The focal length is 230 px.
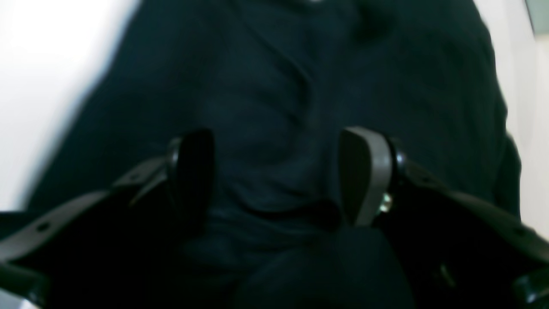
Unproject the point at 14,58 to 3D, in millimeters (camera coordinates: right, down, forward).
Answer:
(-127, -47, 108)

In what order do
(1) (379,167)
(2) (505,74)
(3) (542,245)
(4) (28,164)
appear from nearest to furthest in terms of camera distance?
(3) (542,245), (1) (379,167), (4) (28,164), (2) (505,74)

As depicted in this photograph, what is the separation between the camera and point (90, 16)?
12.3 cm

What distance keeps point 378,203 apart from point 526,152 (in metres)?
0.42

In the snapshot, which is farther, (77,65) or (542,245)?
(77,65)

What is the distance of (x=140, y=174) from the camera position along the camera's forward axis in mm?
77

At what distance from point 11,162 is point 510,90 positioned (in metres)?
0.53

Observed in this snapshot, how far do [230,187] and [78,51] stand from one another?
10.6 centimetres

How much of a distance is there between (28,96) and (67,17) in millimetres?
46

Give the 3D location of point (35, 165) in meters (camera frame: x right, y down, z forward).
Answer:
(-0.116, 0.004, 0.109)

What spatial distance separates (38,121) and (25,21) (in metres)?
0.05

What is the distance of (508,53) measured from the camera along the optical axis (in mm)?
340

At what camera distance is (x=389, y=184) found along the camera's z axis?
0.08 meters

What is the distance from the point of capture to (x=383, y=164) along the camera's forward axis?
0.07 metres

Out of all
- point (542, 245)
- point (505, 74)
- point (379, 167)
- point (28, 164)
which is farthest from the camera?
point (505, 74)

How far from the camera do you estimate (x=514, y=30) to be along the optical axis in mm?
350

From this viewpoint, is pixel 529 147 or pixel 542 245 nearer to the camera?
pixel 542 245

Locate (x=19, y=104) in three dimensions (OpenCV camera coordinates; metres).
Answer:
(-0.124, -0.025, 0.109)

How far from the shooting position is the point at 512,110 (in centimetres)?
33.4

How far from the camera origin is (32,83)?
0.11 m

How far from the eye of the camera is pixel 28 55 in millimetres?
111

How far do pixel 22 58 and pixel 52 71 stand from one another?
13mm

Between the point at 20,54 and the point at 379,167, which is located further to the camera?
the point at 20,54
